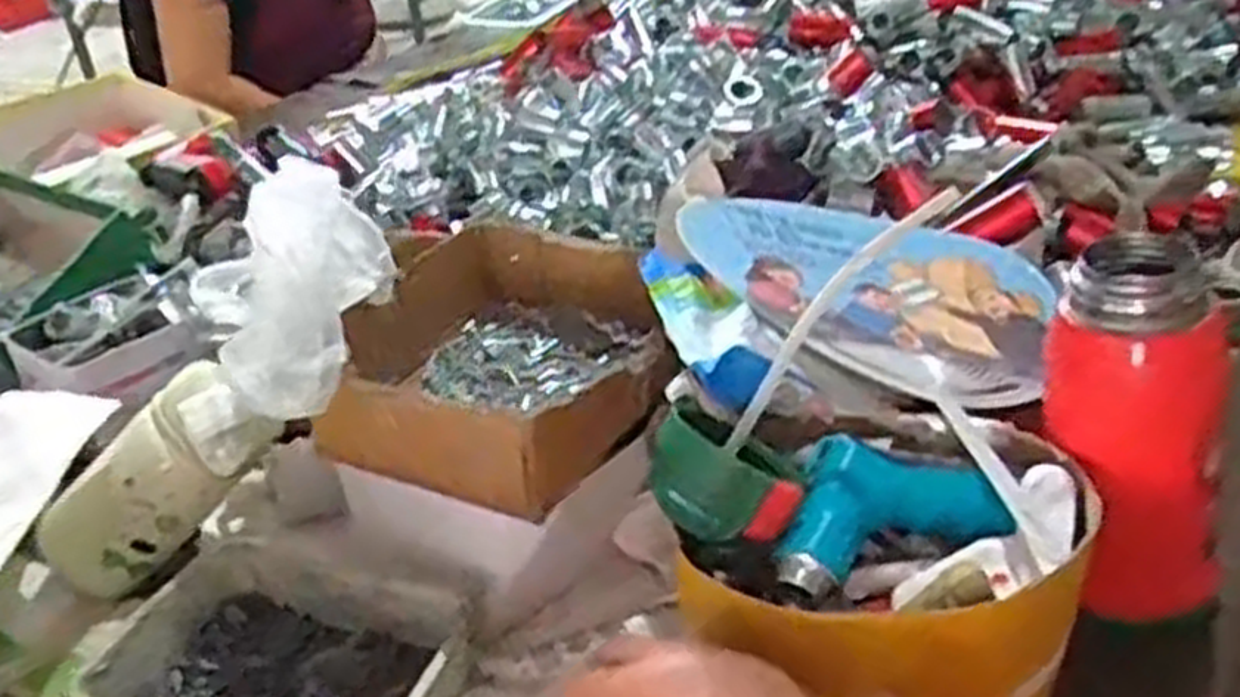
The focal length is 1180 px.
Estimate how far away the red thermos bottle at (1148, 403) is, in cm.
54.8
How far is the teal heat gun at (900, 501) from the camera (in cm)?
52.0
